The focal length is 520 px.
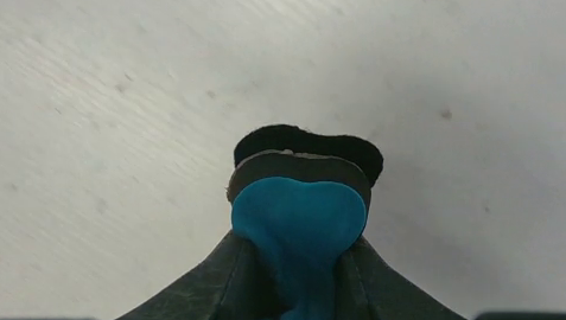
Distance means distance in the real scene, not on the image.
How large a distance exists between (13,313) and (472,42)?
9.02 inches

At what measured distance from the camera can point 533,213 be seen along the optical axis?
0.205 meters

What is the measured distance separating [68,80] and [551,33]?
7.39 inches

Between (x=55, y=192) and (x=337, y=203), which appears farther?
(x=55, y=192)

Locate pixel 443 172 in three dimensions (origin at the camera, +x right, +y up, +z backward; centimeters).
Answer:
(6.5, -0.5, -20.4)

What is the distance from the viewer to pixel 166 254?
222 millimetres

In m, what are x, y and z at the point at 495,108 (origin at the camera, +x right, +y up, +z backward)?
(0.083, 0.020, -0.197)

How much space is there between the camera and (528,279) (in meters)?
0.212

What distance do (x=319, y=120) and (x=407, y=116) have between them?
0.034 m

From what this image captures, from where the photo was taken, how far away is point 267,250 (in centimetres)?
12.3

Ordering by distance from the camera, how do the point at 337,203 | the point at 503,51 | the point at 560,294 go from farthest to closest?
the point at 560,294
the point at 503,51
the point at 337,203

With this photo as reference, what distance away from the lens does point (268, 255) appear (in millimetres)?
124

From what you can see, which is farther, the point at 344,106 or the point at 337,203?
the point at 344,106

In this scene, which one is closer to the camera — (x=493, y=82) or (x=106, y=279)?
(x=493, y=82)

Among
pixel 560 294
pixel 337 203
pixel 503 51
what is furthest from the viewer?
pixel 560 294

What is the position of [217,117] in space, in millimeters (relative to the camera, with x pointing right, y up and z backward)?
(-26, 17, -207)

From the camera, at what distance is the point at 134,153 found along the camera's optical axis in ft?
0.700

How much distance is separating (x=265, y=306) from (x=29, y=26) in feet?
0.487

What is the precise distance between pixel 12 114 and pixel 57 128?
19 millimetres

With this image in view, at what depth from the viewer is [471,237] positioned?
0.210m

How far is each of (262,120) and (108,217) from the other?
0.079 m

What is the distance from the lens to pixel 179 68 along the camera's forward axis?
204 mm

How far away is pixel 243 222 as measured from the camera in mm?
121
